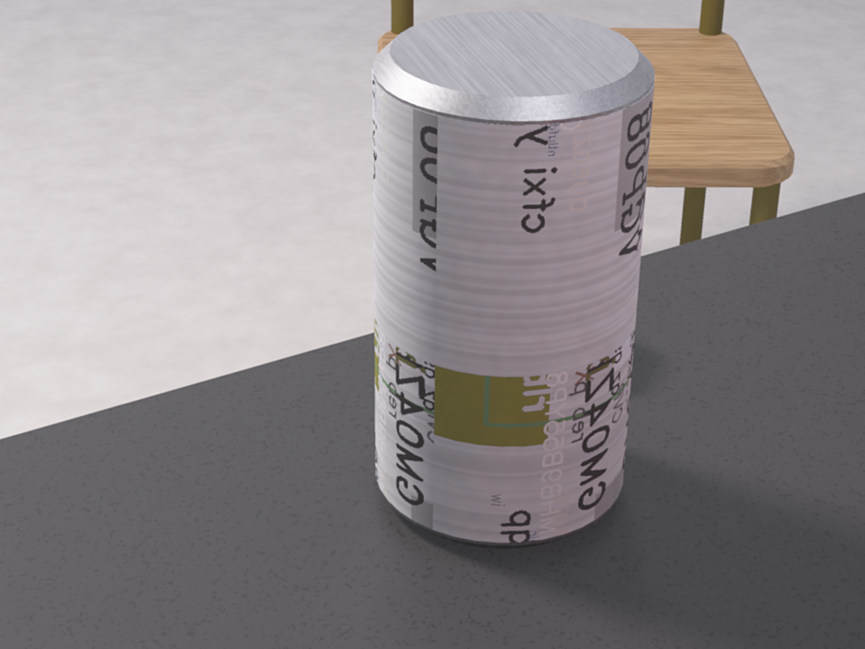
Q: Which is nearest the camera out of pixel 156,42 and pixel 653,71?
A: Pixel 653,71
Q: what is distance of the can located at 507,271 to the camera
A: Around 38.0 centimeters
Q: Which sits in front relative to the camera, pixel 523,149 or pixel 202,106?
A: Pixel 523,149
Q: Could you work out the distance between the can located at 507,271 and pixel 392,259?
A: Around 3.1 centimeters
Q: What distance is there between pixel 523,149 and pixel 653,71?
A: Around 4.4 centimeters
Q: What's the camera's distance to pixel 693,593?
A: Around 40.9 centimeters
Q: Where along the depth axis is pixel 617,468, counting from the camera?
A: Around 42.9 centimeters
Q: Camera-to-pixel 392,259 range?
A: Around 39.6 centimeters
